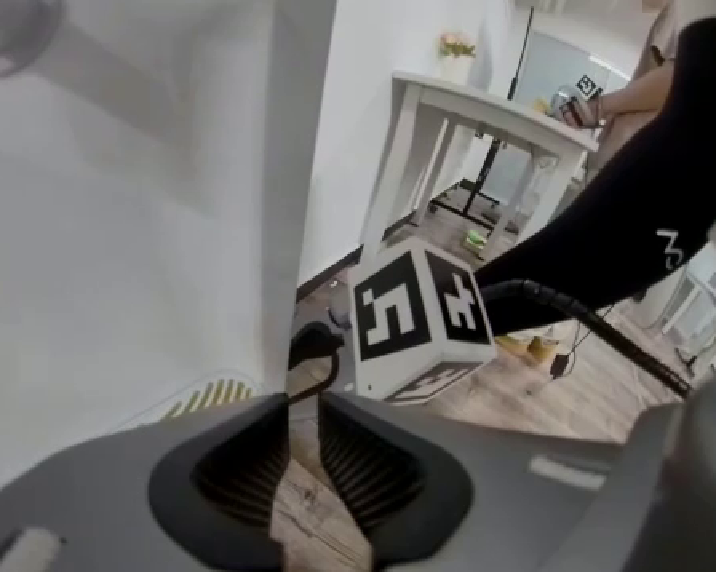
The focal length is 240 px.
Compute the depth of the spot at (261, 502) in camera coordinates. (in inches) 3.0 in
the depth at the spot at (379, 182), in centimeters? 89.6 cm
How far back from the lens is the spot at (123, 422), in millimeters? 91 mm
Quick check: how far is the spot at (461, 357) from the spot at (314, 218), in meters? 0.611 m
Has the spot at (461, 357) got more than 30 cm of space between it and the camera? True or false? false
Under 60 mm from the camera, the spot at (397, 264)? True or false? false
